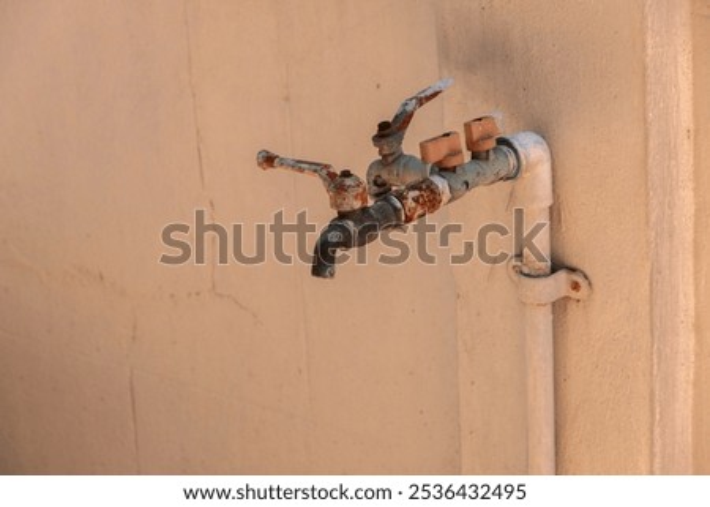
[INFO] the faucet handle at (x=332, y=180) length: 0.3 feet
